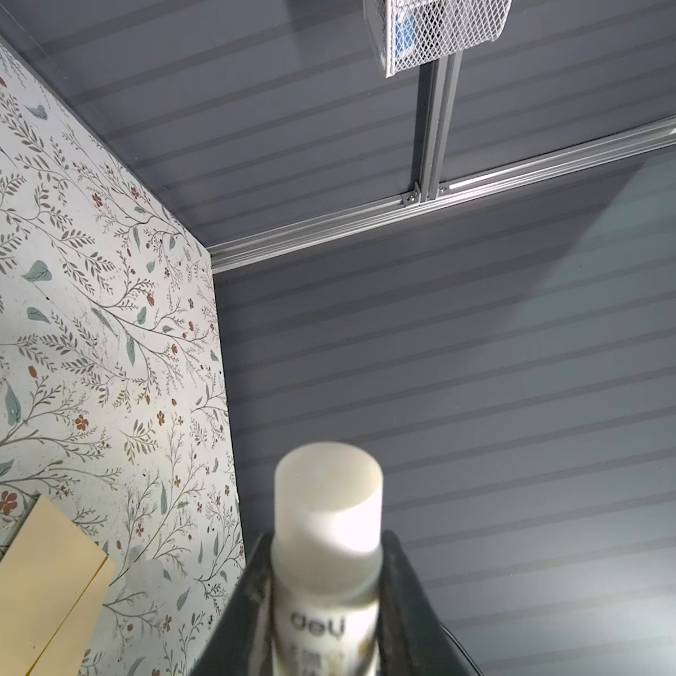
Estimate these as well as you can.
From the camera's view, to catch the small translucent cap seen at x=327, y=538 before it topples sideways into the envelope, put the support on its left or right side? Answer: left
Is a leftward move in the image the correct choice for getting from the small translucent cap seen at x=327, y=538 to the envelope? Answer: yes
